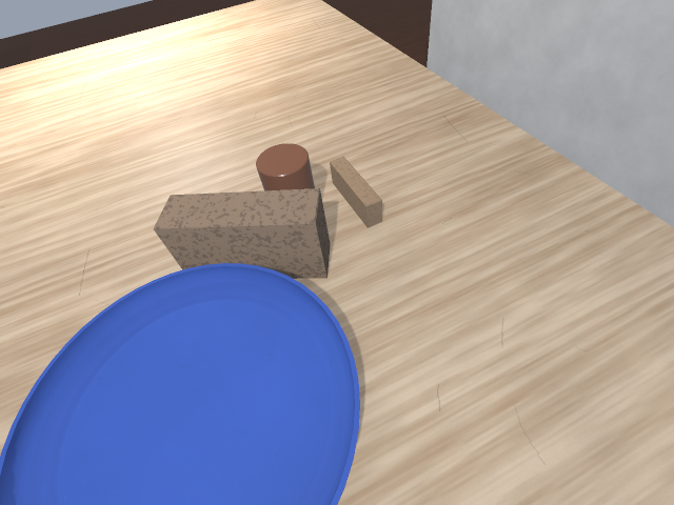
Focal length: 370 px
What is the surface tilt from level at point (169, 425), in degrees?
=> ~0 deg.
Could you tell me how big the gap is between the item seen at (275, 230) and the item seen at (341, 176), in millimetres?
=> ~34 mm.
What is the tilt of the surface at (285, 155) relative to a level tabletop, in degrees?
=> ~0 deg.
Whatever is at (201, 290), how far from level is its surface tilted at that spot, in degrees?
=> ~28 deg.
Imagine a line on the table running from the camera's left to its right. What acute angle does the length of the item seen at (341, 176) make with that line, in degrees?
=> ~64 deg.
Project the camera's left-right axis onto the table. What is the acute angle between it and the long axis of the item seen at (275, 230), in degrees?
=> ~3 deg.
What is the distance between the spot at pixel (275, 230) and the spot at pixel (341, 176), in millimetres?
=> ~99 mm.
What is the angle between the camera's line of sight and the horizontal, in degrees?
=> ~50 deg.
